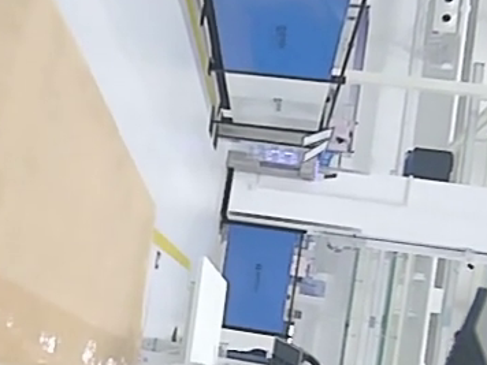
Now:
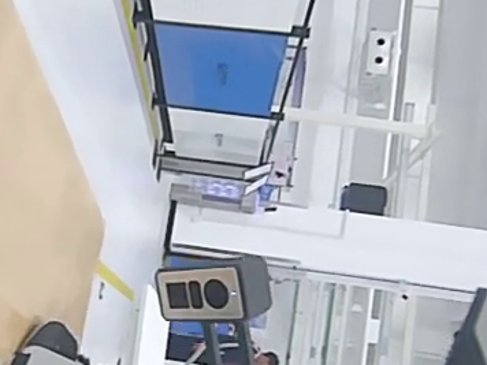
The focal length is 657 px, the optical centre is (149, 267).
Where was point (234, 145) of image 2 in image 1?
[293, 110]
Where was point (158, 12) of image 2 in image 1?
out of view
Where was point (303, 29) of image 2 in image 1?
out of view
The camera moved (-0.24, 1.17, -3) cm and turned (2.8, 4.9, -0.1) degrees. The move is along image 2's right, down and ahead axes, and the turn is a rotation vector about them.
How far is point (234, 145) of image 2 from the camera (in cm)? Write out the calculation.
Same point in image 1: (293, 110)
Lens distortion: small
With the camera's turn undone = (293, 110) rotated by (-2.8, -4.9, 0.1) degrees = (234, 146)
Parallax in y = 146 - 145 = 1 px, too small to triangulate
Estimated depth ~ 610.0 cm
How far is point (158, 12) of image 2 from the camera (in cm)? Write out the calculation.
Same point in image 1: out of view, so can't triangulate
Estimated depth ~ 413.4 cm
